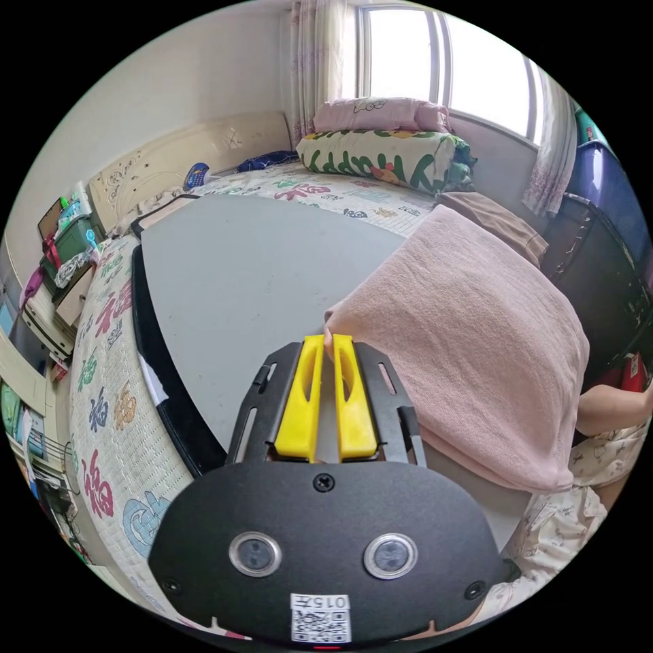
In the actual world, the point at x=332, y=225 is how far from the point at x=228, y=177?
Answer: About 1627mm
Please compare the point at x=458, y=298 and the point at x=332, y=225 and say which is nearer to the camera.
Answer: The point at x=458, y=298
i need the depth for the point at x=219, y=356
Answer: About 222mm
Which has the larger depth value, the point at x=428, y=176 or the point at x=464, y=324?
Answer: The point at x=428, y=176
For my depth test, please say which of the point at x=228, y=177 and the point at x=250, y=237 is the farther object.
Answer: The point at x=228, y=177
